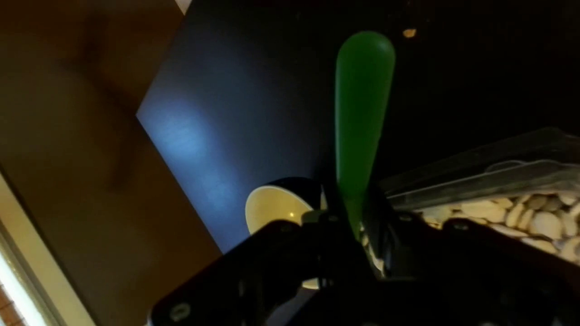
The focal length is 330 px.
Which is more close to camera, the spot at pixel 279,61 or the spot at pixel 36,52?
Answer:
the spot at pixel 279,61
Give me the direct distance from the spot at pixel 279,61 to the spot at pixel 192,95.
Answer:
6.7 in
What depth would a depth sensor at the camera report for the spot at pixel 181,32?
Answer:
15.7 in
For this image, determine the depth of the spot at pixel 12,252.
Answer:
31.1 in
Range to the spot at pixel 192,95?
Answer:
17.4 in
From the camera's point of view, which is nearer: the spot at pixel 262,155 or the spot at pixel 55,205?
Answer:
the spot at pixel 262,155
